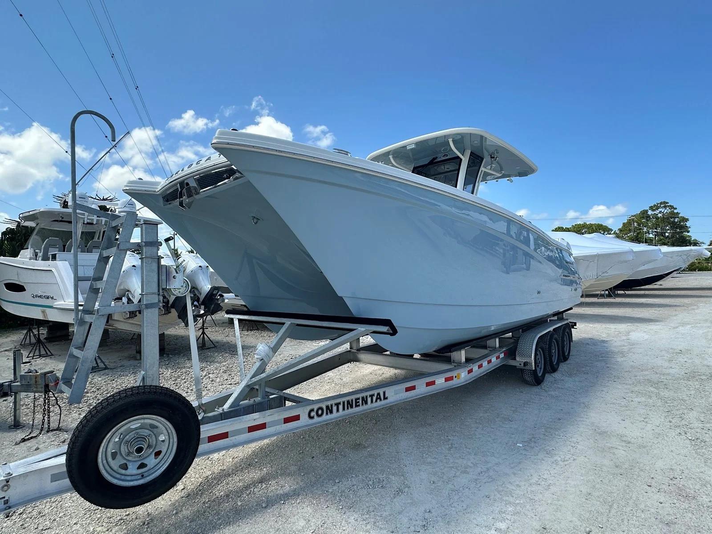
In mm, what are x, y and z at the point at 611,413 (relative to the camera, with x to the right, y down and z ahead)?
(2631, 1511, 4082)

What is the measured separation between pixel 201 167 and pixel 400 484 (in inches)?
102

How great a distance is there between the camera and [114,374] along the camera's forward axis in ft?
20.2

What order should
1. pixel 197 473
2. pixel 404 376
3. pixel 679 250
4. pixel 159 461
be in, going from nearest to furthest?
pixel 159 461 → pixel 197 473 → pixel 404 376 → pixel 679 250

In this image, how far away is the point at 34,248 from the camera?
988 centimetres

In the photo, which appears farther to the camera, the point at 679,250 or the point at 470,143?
the point at 679,250

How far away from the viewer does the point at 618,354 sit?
6.94 meters

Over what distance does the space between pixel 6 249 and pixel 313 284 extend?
50.9ft

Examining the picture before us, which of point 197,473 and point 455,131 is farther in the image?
point 455,131

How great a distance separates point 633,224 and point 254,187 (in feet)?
213

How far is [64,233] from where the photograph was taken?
10.5 metres

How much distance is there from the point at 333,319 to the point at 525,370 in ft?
10.3

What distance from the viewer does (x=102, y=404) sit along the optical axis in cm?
212

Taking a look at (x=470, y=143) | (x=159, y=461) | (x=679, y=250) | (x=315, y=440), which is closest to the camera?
(x=159, y=461)

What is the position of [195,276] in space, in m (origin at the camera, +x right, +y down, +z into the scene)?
(-2.70, 0.15, 6.65)

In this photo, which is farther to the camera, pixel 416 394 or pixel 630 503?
pixel 416 394

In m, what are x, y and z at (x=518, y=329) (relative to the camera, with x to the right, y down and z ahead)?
(2.40, 0.92, 5.84)

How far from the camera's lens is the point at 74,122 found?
402 centimetres

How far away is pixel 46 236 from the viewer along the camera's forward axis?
400 inches

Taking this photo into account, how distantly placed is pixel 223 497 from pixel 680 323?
12.0 metres

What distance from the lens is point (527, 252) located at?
4645 millimetres

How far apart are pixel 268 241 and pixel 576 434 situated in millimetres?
3263

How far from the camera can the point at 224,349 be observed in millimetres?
8031
